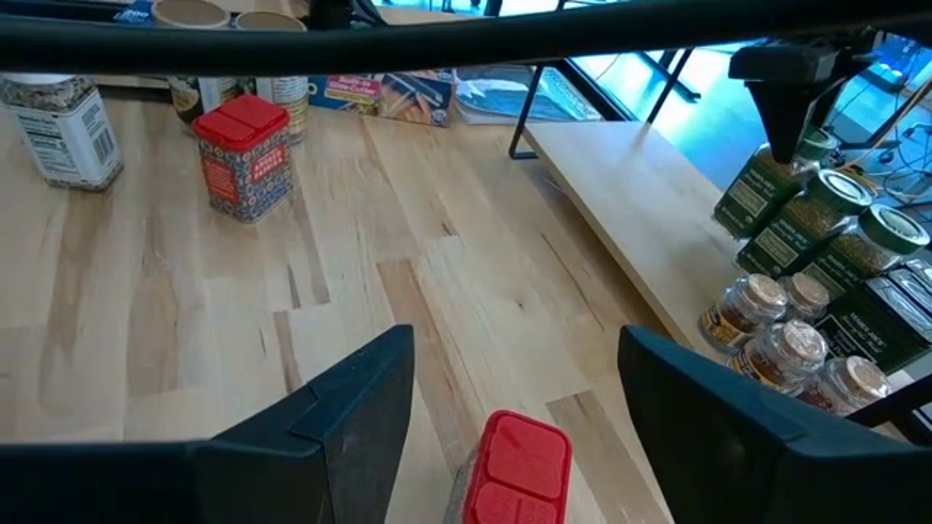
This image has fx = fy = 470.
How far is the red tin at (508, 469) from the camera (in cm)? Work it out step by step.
Physical size ≈ 4.8 cm
Endpoints: (475, 465), (569, 478)
Size in pixels = √((569 − 475)² + (478 − 465)²) = 95 px
Distance = focal length × physical size ÷ size in pixels = 470 × 4.8 ÷ 95 = 23.7 cm
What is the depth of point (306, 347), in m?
0.338
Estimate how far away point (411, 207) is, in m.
0.465
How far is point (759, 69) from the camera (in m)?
0.324
